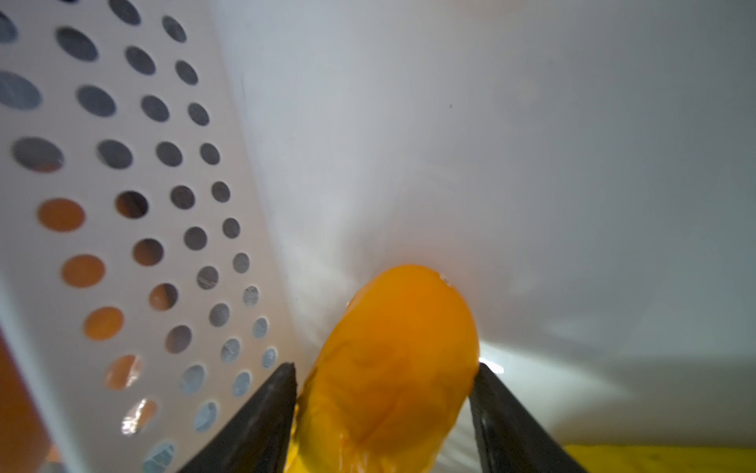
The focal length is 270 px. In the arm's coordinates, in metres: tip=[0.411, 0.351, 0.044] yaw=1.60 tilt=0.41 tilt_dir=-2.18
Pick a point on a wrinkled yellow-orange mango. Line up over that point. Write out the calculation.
Wrinkled yellow-orange mango: at (387, 388)
Going straight down, the gripper lands at: (380, 381)
Offset right in the image ≈ 0.008 m
Offset up in the image ≈ 0.015 m (measured parallel to the ground, though from here the point appears below the landing spot)
Image right, in the arm's axes = (cos(yaw), sin(yaw)) = (cos(1.60), sin(1.60)) = (-0.029, 1.000)
Image up, in the arm's axes = (-sin(yaw), cos(yaw)) = (-1.000, -0.029)
Move = offset right × image right + offset up × image up = 0.008 × (-0.029, 1.000) + 0.015 × (-1.000, -0.029) = (-0.015, 0.008) m
Target = tip + move = (0.411, 0.351) + (-0.015, 0.008) = (0.396, 0.359) m
Length of the move = √((-0.015)² + 0.008²) = 0.017 m
Lined up before moving (within 0.02 m)? 0.017 < 0.02, so yes
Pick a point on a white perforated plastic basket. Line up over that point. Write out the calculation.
White perforated plastic basket: at (116, 99)
Going straight down, the gripper lands at: (380, 381)
Offset right in the image ≈ -0.075 m
Offset up in the image ≈ 0.087 m
Image right, in the arm's axes = (cos(yaw), sin(yaw)) = (cos(1.60), sin(1.60)) = (-0.029, 1.000)
Image up, in the arm's axes = (-sin(yaw), cos(yaw)) = (-1.000, -0.029)
Move = offset right × image right + offset up × image up = -0.075 × (-0.029, 1.000) + 0.087 × (-1.000, -0.029) = (-0.085, -0.078) m
Target = tip + move = (0.411, 0.351) + (-0.085, -0.078) = (0.326, 0.273) m
Length of the move = √((-0.085)² + (-0.078)²) = 0.115 m
Lined up before moving (within 0.02 m)? 0.115 ≥ 0.02, so no
